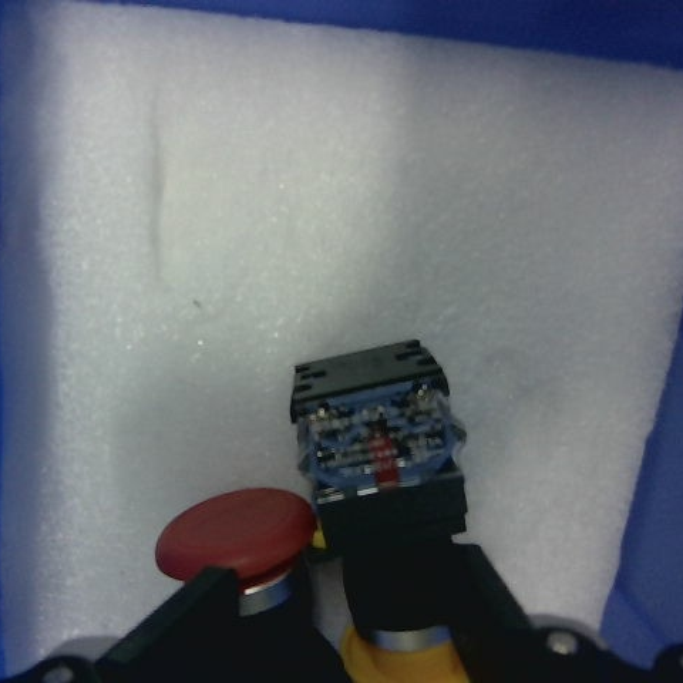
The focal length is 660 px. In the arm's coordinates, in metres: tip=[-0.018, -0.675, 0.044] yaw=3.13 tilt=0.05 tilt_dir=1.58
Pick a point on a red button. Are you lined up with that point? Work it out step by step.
Red button: pixel (253, 532)
Spot straight below the gripper: (332, 580)
Error right in the image ≈ -0.019 m
Error up in the image ≈ 0.011 m
Image right, in the arm's axes = (cos(yaw), sin(yaw)) = (cos(3.13), sin(3.13)) = (-1.000, 0.012)
Image up, in the arm's axes = (-sin(yaw), cos(yaw)) = (-0.012, -1.000)
Move = error right · image right + error up · image up = -0.019 · (-1.000, 0.012) + 0.011 · (-0.012, -1.000) = (0.019, -0.011) m
New position = tip + move = (-0.018, -0.675) + (0.019, -0.011) = (0.001, -0.686) m
Length of the move = √(0.019² + (-0.011)²) = 0.022 m
Lined up (within 0.02 m)? 0.022 ≥ 0.02, so no
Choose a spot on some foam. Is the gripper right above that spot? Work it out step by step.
Foam: pixel (244, 198)
Spot straight below the gripper: (332, 580)
Error right in the image ≈ -0.020 m
Error up in the image ≈ 0.093 m
Image right, in the arm's axes = (cos(yaw), sin(yaw)) = (cos(3.13), sin(3.13)) = (-1.000, 0.012)
Image up, in the arm's axes = (-sin(yaw), cos(yaw)) = (-0.012, -1.000)
Move = error right · image right + error up · image up = -0.020 · (-1.000, 0.012) + 0.093 · (-0.012, -1.000) = (0.019, -0.093) m
New position = tip + move = (-0.018, -0.675) + (0.019, -0.093) = (0.001, -0.768) m
Length of the move = √(0.019² + (-0.093)²) = 0.095 m
Lined up (within 0.02 m)? 0.095 ≥ 0.02, so no
